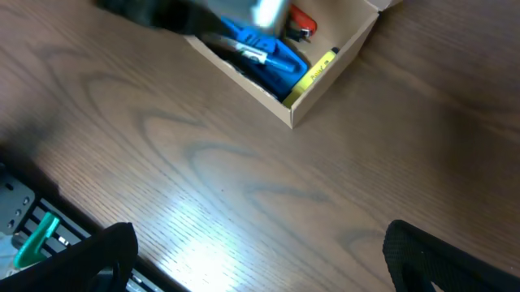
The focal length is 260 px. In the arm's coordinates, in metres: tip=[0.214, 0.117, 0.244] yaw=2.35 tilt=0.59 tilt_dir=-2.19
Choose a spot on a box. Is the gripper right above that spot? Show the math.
Box: pixel (345, 17)
Spot straight below the gripper: (281, 201)
Offset right in the picture ~ 0.081 m
Offset up in the picture ~ 0.220 m
Picture right, in the arm's axes = (cos(yaw), sin(yaw)) = (cos(2.35), sin(2.35)) = (-0.703, 0.711)
Picture up, in the arm's axes = (-sin(yaw), cos(yaw)) = (-0.711, -0.703)
Move = offset right * picture right + offset up * picture up = 0.081 * (-0.703, 0.711) + 0.220 * (-0.711, -0.703) = (-0.213, -0.097) m
New position = tip + move = (0.214, 0.117) + (-0.213, -0.097) = (0.001, 0.020) m
Length of the move = sqrt((-0.213)**2 + (-0.097)**2) = 0.234 m
Lined up (within 0.02 m)? 0.234 >= 0.02, so no
